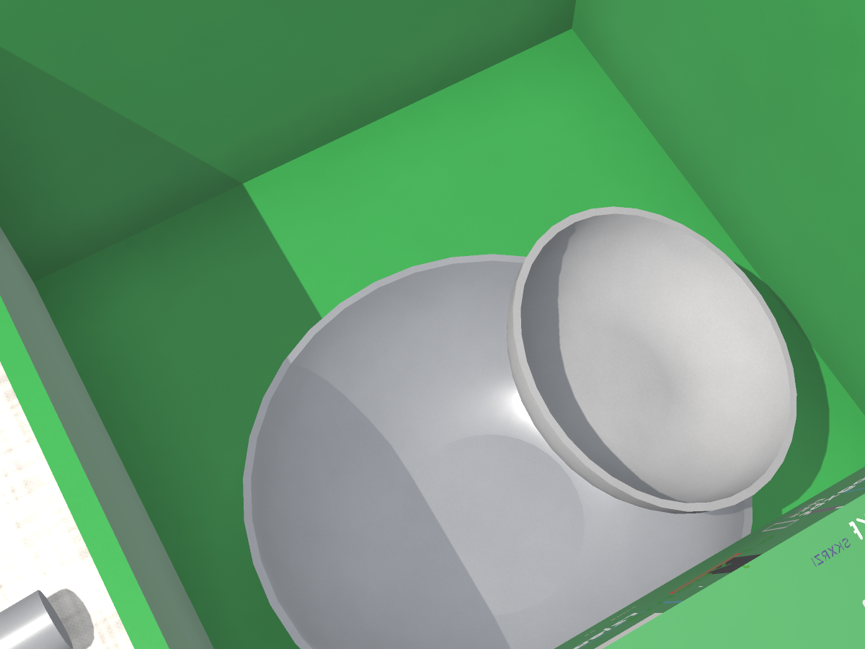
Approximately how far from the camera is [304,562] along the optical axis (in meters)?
0.51

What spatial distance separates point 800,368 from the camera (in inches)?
22.69

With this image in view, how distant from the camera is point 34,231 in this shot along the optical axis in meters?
0.56

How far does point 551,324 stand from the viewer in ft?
1.61

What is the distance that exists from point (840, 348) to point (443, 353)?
16.8cm

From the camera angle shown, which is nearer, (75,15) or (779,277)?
(75,15)

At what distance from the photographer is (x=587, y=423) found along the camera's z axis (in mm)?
480

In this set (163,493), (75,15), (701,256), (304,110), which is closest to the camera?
(75,15)

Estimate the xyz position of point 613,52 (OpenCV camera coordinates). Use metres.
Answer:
(0.085, -0.129, 0.625)

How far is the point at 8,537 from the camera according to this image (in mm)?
547

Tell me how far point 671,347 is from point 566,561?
0.10m

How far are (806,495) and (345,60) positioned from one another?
0.887 feet

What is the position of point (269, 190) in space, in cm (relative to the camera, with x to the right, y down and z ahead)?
(-7.6, -6.2, 61.4)

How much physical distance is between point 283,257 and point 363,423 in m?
0.10

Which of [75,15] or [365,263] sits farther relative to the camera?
[365,263]

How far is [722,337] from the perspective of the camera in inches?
20.09

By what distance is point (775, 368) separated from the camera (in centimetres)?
49.7
